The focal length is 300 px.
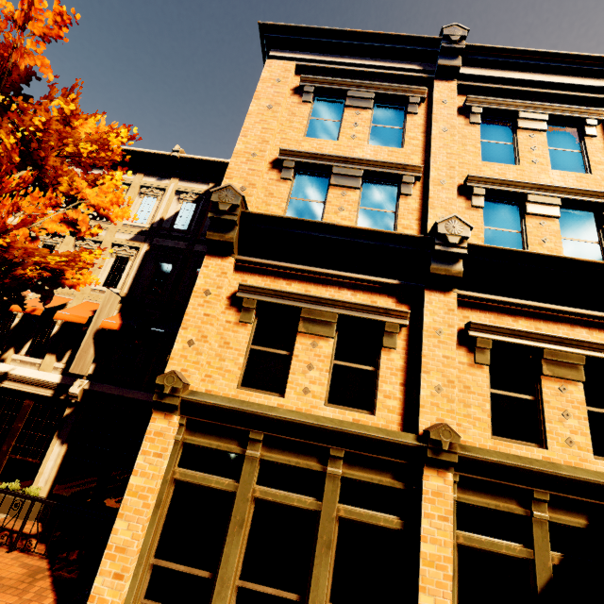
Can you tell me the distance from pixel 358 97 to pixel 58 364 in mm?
13093

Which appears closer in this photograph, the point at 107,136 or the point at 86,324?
the point at 107,136

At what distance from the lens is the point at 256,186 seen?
25.0ft

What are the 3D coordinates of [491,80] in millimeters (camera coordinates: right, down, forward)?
(5698, -6664, 9094)

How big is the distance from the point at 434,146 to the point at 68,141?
847cm

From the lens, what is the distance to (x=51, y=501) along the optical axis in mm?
7043

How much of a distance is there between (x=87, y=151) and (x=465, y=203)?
8.77m

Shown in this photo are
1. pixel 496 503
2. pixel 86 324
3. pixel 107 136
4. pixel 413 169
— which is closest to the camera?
pixel 496 503

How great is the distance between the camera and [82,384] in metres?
9.82

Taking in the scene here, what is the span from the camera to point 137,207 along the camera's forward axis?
12938 millimetres

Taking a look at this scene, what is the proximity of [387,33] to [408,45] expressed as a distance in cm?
72

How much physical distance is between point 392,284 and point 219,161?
9.91 metres

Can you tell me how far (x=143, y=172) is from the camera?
1344cm

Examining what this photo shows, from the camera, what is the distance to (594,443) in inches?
226

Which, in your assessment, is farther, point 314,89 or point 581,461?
point 314,89

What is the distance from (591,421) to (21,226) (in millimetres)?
10801

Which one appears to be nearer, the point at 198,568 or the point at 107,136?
the point at 198,568

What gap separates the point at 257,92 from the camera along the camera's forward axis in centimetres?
891

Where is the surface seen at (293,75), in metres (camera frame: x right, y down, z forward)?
(-0.25, -7.12, 9.52)

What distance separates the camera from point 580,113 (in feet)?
28.0

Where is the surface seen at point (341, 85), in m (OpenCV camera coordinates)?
(1.17, -6.49, 9.05)

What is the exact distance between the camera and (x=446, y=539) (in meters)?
4.88

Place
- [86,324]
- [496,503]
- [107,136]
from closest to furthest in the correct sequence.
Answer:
[496,503] < [107,136] < [86,324]
